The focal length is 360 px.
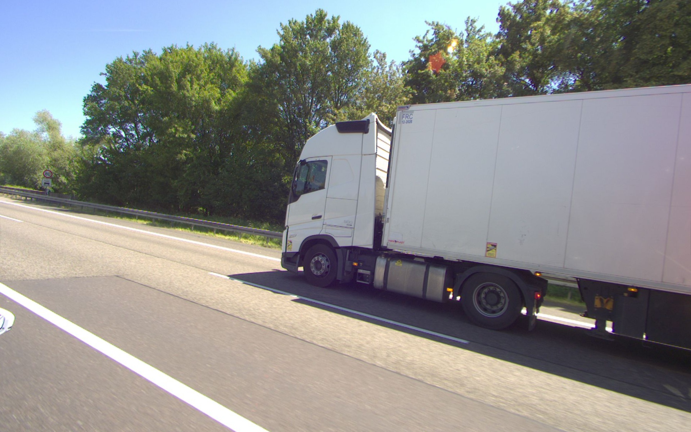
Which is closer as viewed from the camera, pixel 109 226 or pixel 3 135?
pixel 109 226

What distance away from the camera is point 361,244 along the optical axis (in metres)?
7.70

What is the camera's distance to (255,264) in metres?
10.8

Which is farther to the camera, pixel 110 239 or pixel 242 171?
pixel 242 171

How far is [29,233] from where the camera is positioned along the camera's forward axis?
458 inches

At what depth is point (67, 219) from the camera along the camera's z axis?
19132 mm

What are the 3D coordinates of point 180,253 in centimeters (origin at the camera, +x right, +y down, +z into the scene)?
(-529, 85, 1129)

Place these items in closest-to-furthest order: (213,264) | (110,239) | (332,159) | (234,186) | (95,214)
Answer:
(332,159) < (213,264) < (110,239) < (234,186) < (95,214)

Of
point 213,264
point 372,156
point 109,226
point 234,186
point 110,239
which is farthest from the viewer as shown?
point 234,186

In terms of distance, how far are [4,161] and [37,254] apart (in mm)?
55867

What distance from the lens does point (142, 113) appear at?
98.0 ft

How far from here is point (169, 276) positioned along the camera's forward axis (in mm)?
7446

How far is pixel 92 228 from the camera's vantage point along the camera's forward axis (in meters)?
16.1

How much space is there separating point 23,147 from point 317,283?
193ft

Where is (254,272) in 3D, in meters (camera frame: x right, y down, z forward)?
(-2.46, 1.19, 9.44)

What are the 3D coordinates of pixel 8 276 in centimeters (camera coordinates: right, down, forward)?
(-555, 80, 581)

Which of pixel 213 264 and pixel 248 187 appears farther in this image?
pixel 248 187

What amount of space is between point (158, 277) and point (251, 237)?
13702 millimetres

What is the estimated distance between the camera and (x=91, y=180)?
37070 mm

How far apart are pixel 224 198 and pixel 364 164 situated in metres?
22.4

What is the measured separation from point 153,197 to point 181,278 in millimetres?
25067

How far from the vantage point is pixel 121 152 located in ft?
118

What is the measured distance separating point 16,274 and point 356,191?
6275 mm
